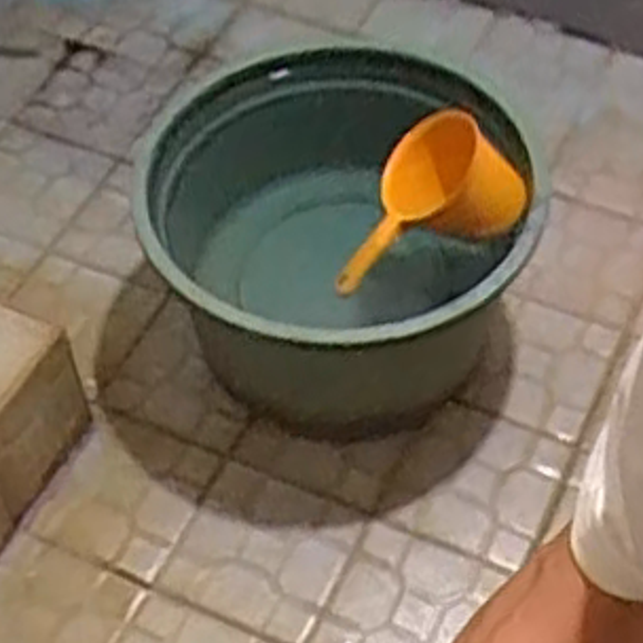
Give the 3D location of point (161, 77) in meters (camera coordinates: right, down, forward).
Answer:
(-0.257, -0.391, 2.001)

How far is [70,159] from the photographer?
185.7 centimetres

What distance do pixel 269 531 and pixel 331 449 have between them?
0.428 ft

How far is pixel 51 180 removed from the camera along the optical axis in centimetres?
180.4

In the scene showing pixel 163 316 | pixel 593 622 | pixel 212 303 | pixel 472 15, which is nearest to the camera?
pixel 593 622

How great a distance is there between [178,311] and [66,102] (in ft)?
1.551

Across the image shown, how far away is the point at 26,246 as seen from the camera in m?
1.752

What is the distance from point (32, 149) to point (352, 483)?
2.503 feet

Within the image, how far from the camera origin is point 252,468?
1.504 metres

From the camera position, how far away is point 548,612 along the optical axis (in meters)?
0.433

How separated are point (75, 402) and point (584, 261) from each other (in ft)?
2.320

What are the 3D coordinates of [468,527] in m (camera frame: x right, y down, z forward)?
(0.180, 0.252, 1.474)

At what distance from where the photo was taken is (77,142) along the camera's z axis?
6.256 feet

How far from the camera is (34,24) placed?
2.008 m

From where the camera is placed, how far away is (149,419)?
5.275ft

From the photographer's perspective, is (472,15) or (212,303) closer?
(212,303)

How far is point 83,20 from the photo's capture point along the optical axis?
2039mm

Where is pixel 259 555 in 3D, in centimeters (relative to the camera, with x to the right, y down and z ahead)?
(-7.5, 28.0, 144.2)

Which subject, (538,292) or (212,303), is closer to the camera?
(212,303)

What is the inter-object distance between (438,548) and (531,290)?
38.7 cm

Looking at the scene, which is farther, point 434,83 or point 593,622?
point 434,83

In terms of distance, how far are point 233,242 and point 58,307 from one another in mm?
281

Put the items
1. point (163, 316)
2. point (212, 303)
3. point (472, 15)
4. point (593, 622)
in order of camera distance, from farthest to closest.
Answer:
point (472, 15) > point (163, 316) > point (212, 303) > point (593, 622)
